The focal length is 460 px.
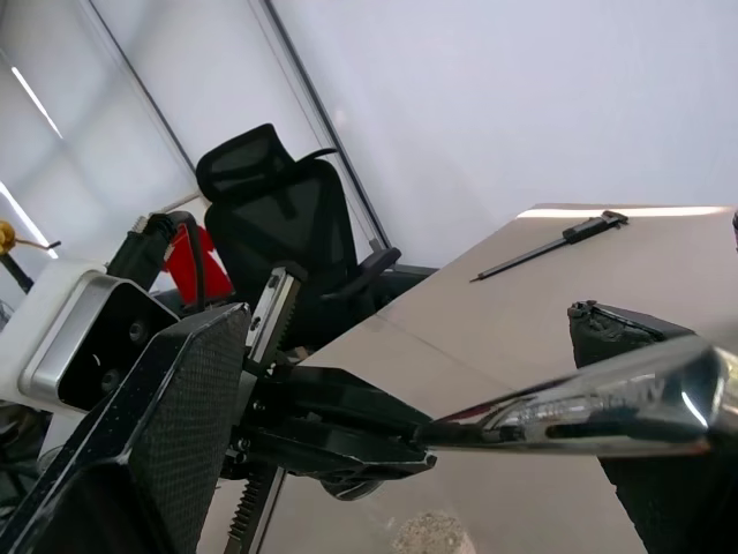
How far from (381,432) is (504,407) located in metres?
0.073

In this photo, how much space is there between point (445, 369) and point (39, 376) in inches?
17.22

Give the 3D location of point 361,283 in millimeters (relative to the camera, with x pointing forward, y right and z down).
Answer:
(970, -5, 18)

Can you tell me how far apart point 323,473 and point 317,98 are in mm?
1341

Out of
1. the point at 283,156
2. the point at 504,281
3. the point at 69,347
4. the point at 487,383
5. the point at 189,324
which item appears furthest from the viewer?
the point at 283,156

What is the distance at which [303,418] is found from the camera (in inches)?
5.86

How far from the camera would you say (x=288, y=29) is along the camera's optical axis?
1267 mm

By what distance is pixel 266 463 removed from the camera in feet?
0.507

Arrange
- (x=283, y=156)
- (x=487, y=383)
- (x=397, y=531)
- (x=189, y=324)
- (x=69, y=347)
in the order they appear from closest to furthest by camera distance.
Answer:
(x=189, y=324)
(x=69, y=347)
(x=397, y=531)
(x=487, y=383)
(x=283, y=156)

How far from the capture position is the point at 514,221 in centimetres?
80.1

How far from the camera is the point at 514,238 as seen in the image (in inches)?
29.69

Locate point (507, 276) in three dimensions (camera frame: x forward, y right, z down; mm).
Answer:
(647, 206, 2)

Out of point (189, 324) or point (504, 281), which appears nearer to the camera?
point (189, 324)

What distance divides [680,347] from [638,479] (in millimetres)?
25

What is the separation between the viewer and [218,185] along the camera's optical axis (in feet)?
3.552

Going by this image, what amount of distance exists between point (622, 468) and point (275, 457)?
0.347ft

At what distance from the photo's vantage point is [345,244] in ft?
3.521

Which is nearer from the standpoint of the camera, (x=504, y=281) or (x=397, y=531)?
(x=397, y=531)

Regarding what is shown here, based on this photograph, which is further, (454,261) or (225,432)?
(454,261)

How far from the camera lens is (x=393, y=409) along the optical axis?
13.8 cm

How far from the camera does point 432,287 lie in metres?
0.742

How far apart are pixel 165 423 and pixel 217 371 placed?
0.019m

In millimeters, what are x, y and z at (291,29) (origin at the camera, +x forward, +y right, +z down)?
(1261, -204, -686)
